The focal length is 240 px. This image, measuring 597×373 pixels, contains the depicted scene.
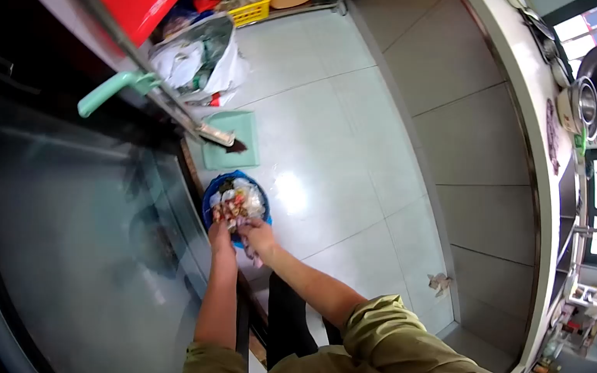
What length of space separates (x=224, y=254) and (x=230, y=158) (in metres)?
0.68

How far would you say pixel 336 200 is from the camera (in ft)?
3.75

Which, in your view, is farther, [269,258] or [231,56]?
[231,56]

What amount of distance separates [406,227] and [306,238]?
55.1 cm

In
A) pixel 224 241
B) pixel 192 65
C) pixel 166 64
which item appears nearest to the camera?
pixel 224 241

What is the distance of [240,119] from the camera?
1.03m

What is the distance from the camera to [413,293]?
1.26m

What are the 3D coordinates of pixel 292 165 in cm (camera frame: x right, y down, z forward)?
(-3.0, -9.5, 110.4)

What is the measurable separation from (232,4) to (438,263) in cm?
181.9

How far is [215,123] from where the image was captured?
997 millimetres

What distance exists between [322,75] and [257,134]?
42.5cm

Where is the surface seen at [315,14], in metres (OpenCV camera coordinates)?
(0.083, -0.932, 1.050)

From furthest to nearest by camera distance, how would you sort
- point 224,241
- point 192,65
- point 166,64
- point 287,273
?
1. point 192,65
2. point 166,64
3. point 224,241
4. point 287,273

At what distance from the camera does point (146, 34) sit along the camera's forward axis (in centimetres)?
42.0

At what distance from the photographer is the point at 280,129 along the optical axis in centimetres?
107.5

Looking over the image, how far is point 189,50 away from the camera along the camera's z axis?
77.3cm

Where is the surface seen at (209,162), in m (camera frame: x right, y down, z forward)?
(-0.395, -0.101, 1.003)

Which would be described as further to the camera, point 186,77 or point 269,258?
point 186,77

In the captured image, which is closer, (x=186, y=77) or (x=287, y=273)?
(x=287, y=273)

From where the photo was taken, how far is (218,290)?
37.7 cm

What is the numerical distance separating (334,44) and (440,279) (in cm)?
153.7

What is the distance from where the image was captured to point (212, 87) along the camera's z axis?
80.4cm

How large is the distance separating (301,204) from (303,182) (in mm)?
104
